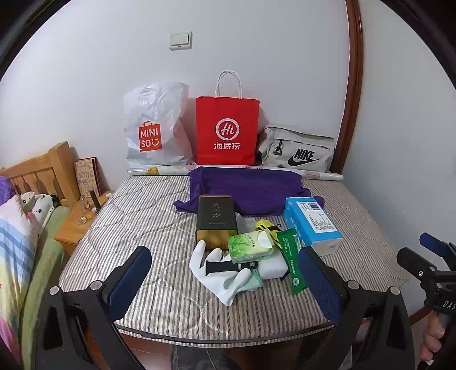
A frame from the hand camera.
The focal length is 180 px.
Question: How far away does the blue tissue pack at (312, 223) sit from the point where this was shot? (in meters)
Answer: Maybe 0.340 m.

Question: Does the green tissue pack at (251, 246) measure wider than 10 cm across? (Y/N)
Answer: N

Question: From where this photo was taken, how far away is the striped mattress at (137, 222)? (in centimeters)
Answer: 40.4 cm.

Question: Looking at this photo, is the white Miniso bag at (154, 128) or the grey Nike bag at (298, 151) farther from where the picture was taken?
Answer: The grey Nike bag lies farther out.

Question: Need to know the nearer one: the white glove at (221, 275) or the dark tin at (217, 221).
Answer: The white glove is in front.

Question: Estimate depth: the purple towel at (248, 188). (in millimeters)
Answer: 557 mm, roughly.

